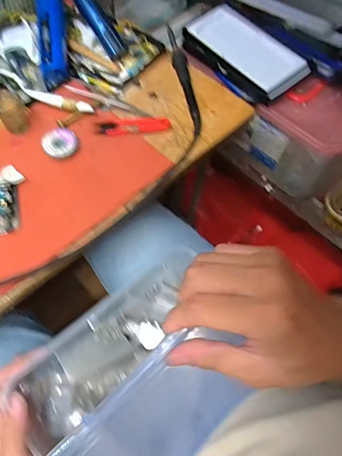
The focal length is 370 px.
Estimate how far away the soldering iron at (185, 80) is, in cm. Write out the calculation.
Edges: (167, 23), (195, 139)
Physical size across the line of sight ~ 17.0 cm
Apparent size = sqrt((195 - 167)**2 + (139 - 23)**2) = 119 px
Distance = focal length * physical size / apparent size = 370 * 17.0 / 119 = 52.9 cm
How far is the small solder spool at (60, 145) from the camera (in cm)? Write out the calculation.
Edges: (40, 143), (79, 143)
Physical size across the line of sight ~ 5.0 cm
Apparent size = 79 - 40 = 39 px
Distance = focal length * physical size / apparent size = 370 * 5.0 / 39 = 47.4 cm
